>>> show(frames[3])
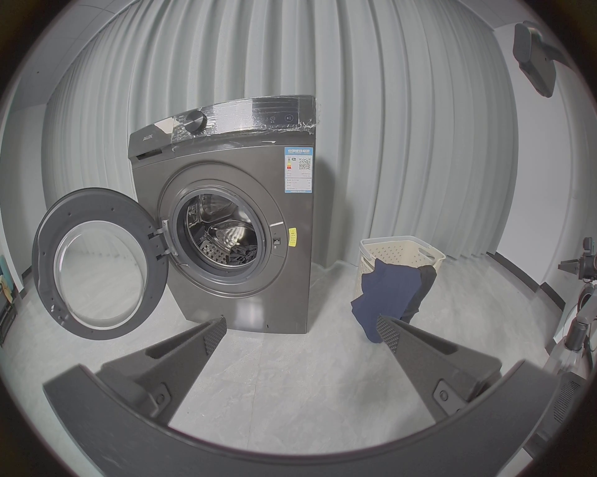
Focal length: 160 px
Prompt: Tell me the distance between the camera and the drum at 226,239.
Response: 31.5 in

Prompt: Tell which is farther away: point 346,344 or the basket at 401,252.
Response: The basket at 401,252

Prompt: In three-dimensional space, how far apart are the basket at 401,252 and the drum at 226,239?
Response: 37.6 in

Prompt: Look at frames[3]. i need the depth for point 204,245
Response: 29.5 in

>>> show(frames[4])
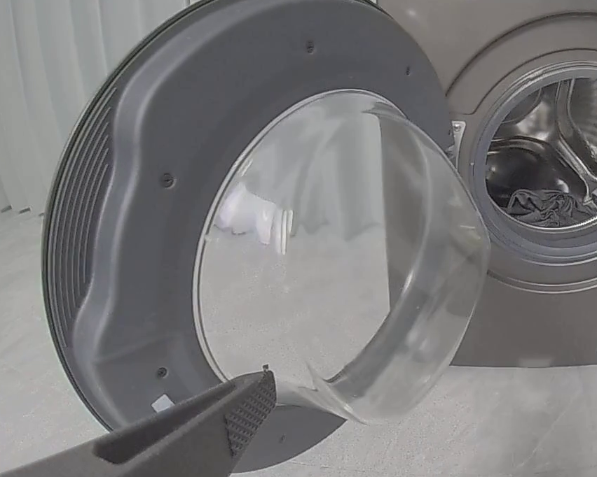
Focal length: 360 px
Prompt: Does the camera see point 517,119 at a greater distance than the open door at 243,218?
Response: Yes

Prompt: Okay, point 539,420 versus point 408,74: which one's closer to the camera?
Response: Point 408,74

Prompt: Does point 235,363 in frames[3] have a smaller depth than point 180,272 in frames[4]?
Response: No

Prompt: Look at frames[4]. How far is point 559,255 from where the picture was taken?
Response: 19.1 in

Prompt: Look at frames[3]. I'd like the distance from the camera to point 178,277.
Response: 20.5 in

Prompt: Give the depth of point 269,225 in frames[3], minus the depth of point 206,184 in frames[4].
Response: 8.5 in

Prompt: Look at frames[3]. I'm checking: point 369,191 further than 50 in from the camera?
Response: No

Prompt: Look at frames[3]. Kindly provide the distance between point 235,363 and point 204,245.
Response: 22.2 in

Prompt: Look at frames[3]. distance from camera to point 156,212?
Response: 16.5 in

